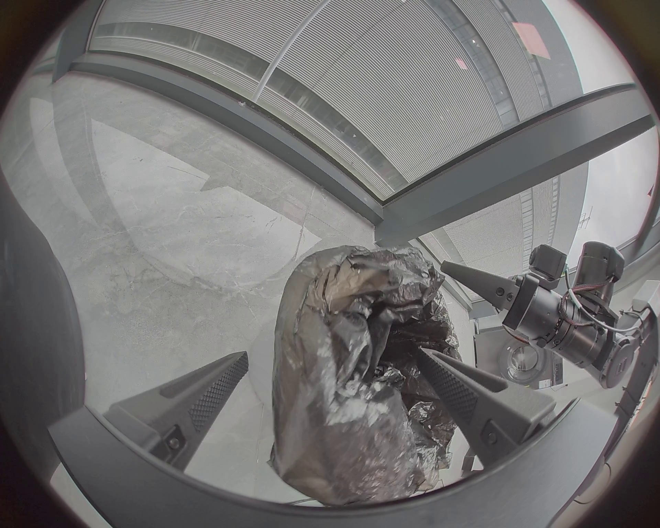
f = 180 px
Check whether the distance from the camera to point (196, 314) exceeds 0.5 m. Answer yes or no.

no

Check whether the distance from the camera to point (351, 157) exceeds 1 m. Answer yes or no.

no

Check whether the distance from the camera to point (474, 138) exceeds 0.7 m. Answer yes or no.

no

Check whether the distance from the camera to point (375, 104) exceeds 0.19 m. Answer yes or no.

yes

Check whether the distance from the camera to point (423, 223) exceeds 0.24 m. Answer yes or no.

yes

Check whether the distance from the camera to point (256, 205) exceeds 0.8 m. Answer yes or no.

no

